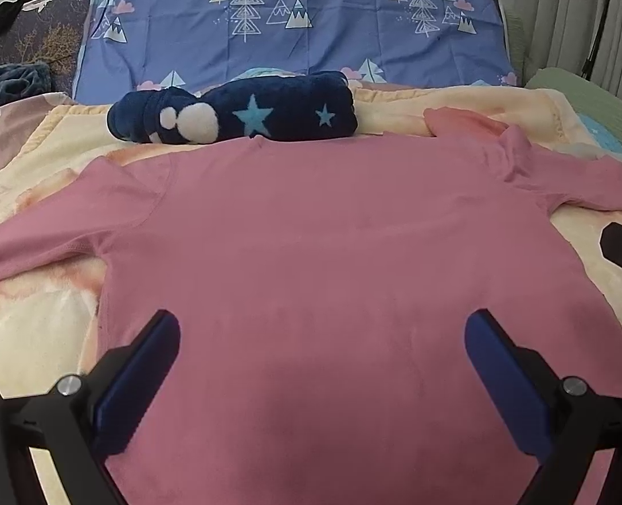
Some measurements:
distance camera the point at (230,313)
[centimeters]
Answer: Around 22.5 centimeters.
distance camera the point at (314,491)
[centimeters]
Answer: Around 14.5 centimeters.
distance camera the point at (561,313)
[centimeters]
Answer: Around 22.0 centimeters.
distance camera the point at (243,146)
[centimeters]
Answer: Around 39.3 centimeters.
distance camera the point at (431,197)
[centimeters]
Answer: Around 33.4 centimeters.
distance camera the point at (477,276)
[centimeters]
Answer: Around 25.6 centimeters.
How far from the camera would you say the point at (522,415) is, in centimeters?
Answer: Around 6.9 centimeters.
If you stretched a string from the point at (314,491) straight to the point at (243,146), how long would it be, in centimeters?
Answer: Around 35.7 centimeters.
